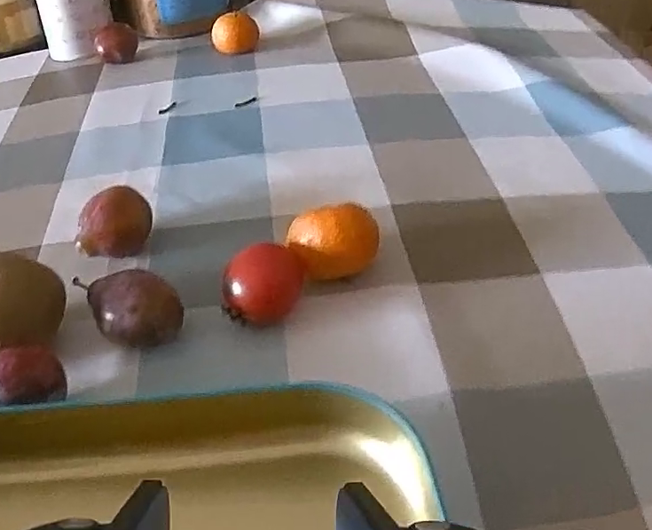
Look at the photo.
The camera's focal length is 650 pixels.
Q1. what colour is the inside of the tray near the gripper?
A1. The inside of the tray is gold.

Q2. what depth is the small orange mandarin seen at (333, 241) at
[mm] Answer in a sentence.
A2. I'd say 288 mm.

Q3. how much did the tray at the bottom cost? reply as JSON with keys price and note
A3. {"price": null, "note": "can't tell the price from a photo"}

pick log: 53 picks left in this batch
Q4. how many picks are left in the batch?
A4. 53 picks

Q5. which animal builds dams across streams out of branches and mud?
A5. Beavers build dams out of branches and mud.

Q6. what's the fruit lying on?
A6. It's lying on a checked tablecloth.

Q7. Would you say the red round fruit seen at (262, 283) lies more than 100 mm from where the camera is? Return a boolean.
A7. true

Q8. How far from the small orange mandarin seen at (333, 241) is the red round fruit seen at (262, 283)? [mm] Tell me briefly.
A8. About 37 mm.

